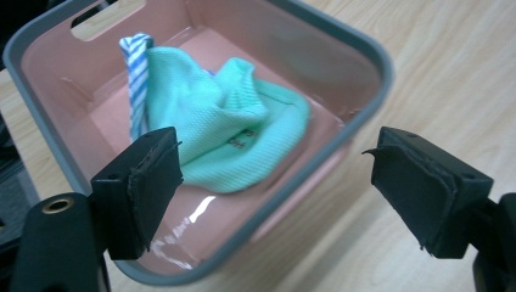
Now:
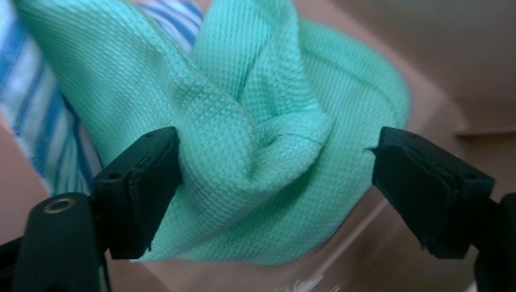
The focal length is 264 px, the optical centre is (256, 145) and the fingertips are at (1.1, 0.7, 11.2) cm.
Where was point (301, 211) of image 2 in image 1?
[251, 154]
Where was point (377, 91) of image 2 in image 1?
[294, 105]
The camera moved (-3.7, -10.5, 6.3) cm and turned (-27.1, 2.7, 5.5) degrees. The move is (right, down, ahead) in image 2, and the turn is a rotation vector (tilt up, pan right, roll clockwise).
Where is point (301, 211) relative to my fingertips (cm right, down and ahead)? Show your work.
Match in image 1: (251, 154)
Lens distortion: small
Without the rotation = (251, 154) rotated by (27.1, -2.7, -5.5) degrees = (232, 22)
Shift in y = 22 - 211 = -189 px
Pixels from centre = 22 - 145 = -123 px
Depth = (focal length * move down - pixels from centre * move ahead) / shift = (264 * (-10.5) - (-123) * 6.3) / (-189) = (-2772 - (-774.9)) / (-189) = -1997.1 / (-189) = 10.6 cm
Right of the camera = (x - centre x) * depth / focal length = (301 - 256) * 10.6 / 264 = 1.8 cm
Down from the camera = (y - centre y) * depth / focal length = (211 - 145) * 10.6 / 264 = 2.6 cm
From the fingertips = (right, down, depth) - fingertips = (1.8, 2.6, 10.6) - (1.1, 0.7, 11.2) = (0.7, 1.9, -0.6) cm
Between the fingers? maybe
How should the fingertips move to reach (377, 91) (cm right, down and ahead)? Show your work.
Match in image 1: (294, 105)
Lens distortion: small
Without the rotation = (294, 105) rotated by (27.1, -2.7, -5.5) degrees = (276, -48)
Shift in y = -48 - 91 = -139 px
Pixels from centre = -48 - 145 = -193 px
Depth = (focal length * move down - pixels from centre * move ahead) / shift = (264 * (-10.5) - (-193) * 6.3) / (-139) = (-2772 - (-1215.9)) / (-139) = -1556.1 / (-139) = 11.2 cm
Right of the camera = (x - centre x) * depth / focal length = (377 - 256) * 11.2 / 264 = 5.1 cm
Down from the camera = (y - centre y) * depth / focal length = (91 - 145) * 11.2 / 264 = -2.3 cm
From the fingertips = (right, down, depth) - fingertips = (5.1, -2.3, 11.2) - (1.1, 0.7, 11.2) = (4.0, -3.0, 0.0) cm
Between the fingers? no
